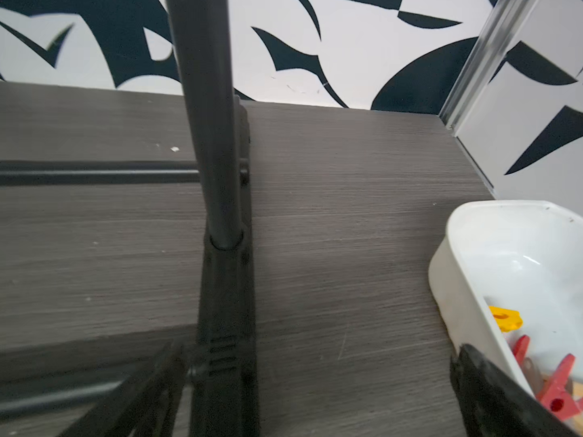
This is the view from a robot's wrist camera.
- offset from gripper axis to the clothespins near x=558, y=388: right by 0.168 m, then down by 0.115 m
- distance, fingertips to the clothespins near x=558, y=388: 0.212 m
